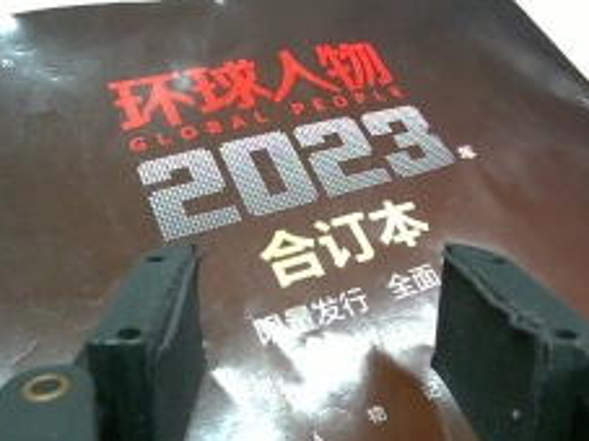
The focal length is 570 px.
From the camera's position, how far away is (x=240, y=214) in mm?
128

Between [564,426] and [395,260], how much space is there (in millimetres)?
65

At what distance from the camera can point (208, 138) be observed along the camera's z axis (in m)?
0.139

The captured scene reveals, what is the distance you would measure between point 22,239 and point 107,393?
6.0 cm

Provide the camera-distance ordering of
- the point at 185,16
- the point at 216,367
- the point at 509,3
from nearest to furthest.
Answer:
1. the point at 216,367
2. the point at 185,16
3. the point at 509,3

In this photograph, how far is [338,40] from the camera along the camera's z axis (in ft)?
0.561

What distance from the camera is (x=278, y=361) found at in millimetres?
110

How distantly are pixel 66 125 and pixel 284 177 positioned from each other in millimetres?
53

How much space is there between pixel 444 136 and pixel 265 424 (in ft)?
0.307

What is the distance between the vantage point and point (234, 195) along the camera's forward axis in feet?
0.430

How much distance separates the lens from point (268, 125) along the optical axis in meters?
0.145

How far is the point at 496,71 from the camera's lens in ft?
0.587

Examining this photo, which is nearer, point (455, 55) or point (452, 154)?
point (452, 154)

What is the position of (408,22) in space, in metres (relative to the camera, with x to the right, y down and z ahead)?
(0.036, -0.063, 0.184)

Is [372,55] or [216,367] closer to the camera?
[216,367]

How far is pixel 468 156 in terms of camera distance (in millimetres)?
154

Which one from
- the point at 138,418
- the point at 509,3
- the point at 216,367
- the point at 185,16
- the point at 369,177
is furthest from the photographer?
the point at 509,3

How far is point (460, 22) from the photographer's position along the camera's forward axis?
0.623 feet

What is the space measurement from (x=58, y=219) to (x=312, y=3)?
10.6 centimetres

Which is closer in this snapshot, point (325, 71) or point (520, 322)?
point (520, 322)

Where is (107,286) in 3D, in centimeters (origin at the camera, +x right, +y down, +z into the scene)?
(-3.8, 1.3, 11.2)

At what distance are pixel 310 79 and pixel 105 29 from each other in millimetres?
57

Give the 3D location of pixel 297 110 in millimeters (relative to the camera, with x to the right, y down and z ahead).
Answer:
(1, -29, 151)
